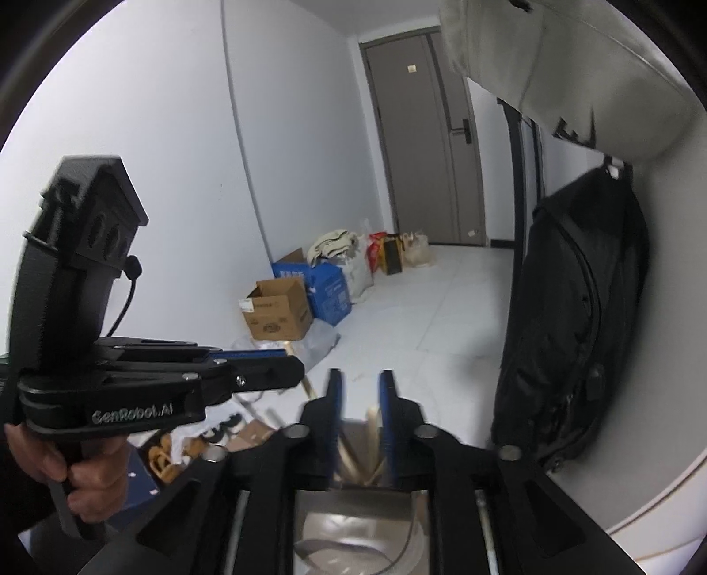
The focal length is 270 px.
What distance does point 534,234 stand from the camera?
0.993 feet

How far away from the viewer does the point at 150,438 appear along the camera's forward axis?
2.454 ft

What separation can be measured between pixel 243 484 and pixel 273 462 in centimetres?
1.3

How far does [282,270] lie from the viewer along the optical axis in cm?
130.4

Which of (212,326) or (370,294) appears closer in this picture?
(212,326)

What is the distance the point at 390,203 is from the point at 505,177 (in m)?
1.039

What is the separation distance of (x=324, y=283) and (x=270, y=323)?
337 mm

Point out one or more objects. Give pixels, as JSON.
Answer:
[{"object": "chopstick", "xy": [373, 435]}]

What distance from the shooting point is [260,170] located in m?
1.181

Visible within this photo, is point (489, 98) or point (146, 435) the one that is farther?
point (489, 98)

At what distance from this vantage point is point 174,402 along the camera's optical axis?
0.249 feet

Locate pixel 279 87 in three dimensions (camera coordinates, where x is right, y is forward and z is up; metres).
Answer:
(-0.466, 1.138, 1.259)

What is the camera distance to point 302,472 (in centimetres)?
6.7

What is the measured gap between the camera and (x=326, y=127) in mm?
1559

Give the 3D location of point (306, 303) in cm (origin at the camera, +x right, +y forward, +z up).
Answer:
(-24.1, 120.1, 1.4)

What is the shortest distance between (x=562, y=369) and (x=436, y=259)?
1.876 m

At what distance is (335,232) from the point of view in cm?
146.6

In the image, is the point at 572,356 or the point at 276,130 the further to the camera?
the point at 276,130
